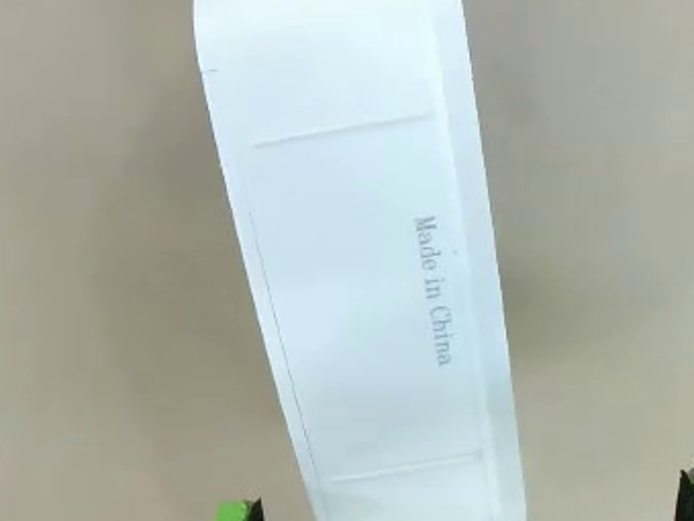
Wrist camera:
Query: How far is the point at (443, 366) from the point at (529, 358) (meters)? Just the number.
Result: 0.089
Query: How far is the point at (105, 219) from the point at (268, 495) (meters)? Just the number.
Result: 0.106
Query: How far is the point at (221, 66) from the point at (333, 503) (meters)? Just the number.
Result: 0.095
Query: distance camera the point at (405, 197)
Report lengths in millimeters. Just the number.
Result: 134
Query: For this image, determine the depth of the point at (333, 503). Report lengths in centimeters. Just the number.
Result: 15.7
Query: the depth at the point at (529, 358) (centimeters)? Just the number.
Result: 22.5
